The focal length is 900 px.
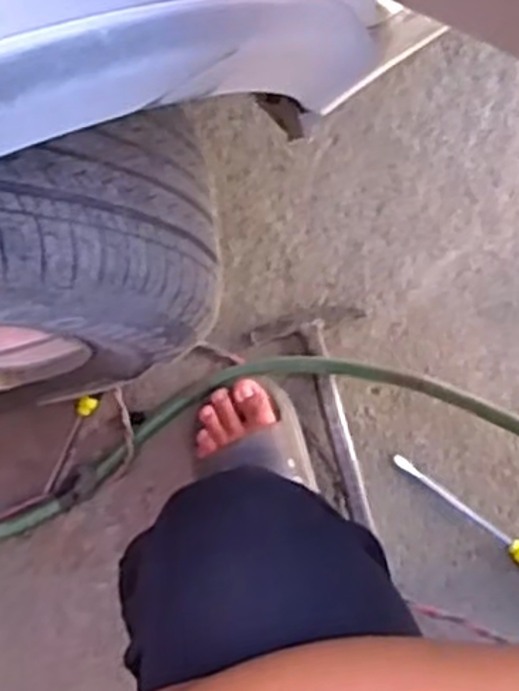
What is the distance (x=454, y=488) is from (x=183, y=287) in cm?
43.7

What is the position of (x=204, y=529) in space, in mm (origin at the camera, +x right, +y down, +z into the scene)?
(-27, 90, 451)

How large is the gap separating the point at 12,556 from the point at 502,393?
1.739 feet

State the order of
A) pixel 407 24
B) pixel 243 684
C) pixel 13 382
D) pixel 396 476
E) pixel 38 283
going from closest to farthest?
pixel 243 684, pixel 38 283, pixel 407 24, pixel 13 382, pixel 396 476

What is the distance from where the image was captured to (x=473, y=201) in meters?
0.95

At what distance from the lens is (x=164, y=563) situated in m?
0.46

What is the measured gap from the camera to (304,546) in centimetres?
46.0

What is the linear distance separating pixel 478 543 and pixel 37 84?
693mm

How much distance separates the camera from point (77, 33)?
36.0cm

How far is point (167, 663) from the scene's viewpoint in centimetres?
44.2

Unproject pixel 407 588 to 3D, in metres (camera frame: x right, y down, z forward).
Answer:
(0.153, 0.247, 0.930)

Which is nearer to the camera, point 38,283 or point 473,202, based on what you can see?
point 38,283

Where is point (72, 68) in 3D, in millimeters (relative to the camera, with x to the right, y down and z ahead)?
(-76, -113, 369)

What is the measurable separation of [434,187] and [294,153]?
157 millimetres

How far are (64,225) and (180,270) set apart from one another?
0.358 feet

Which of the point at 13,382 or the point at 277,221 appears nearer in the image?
the point at 13,382

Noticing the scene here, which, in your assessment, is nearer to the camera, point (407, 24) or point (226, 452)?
point (407, 24)

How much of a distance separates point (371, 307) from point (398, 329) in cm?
3.7

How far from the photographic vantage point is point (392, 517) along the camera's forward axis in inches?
36.50

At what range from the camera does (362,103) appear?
975mm

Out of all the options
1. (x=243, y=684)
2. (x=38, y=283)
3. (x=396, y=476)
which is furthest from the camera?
(x=396, y=476)

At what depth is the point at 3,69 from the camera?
34.6cm

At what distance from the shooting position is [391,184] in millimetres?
968
